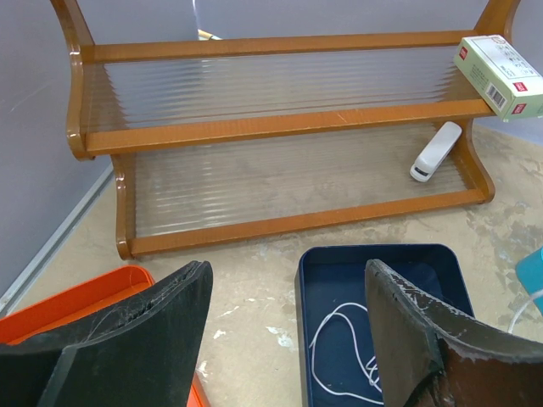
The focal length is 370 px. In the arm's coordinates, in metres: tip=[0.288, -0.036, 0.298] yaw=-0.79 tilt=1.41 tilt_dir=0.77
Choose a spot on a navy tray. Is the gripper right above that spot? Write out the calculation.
Navy tray: at (329, 275)
Going straight down, the gripper lands at: (266, 377)
Gap right in the picture ≈ 0.069 m
Gap up in the picture ≈ 0.116 m
Picture right, in the arm's axes = (cos(yaw), sin(yaw)) = (cos(-0.79), sin(-0.79)) = (0.704, -0.710)
Picture up, in the arm's axes = (-sin(yaw), cos(yaw)) = (0.710, 0.704)
Move = gap right × picture right + gap up × picture up = 0.069 × (0.704, -0.710) + 0.116 × (0.710, 0.704) = (0.131, 0.033) m
New position = tip + move = (0.288, -0.036) + (0.131, 0.033) = (0.419, -0.003) m
Distance to move = √(0.131² + 0.033²) = 0.135 m
Lined up (within 0.02 m)? 0.135 ≥ 0.02, so no
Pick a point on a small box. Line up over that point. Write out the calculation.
Small box: at (514, 89)
Going straight down, the gripper lands at: (266, 377)
Gap right in the picture ≈ 0.231 m
Gap up in the picture ≈ 0.244 m
Picture right, in the arm's axes = (cos(yaw), sin(yaw)) = (cos(-0.79), sin(-0.79)) = (0.704, -0.710)
Picture up, in the arm's axes = (-sin(yaw), cos(yaw)) = (0.710, 0.704)
Move = gap right × picture right + gap up × picture up = 0.231 × (0.704, -0.710) + 0.244 × (0.710, 0.704) = (0.336, 0.008) m
New position = tip + move = (0.288, -0.036) + (0.336, 0.008) = (0.624, -0.028) m
Distance to move = √(0.336² + 0.008²) = 0.336 m
Already lined up (within 0.02 m)? 0.336 ≥ 0.02, so no
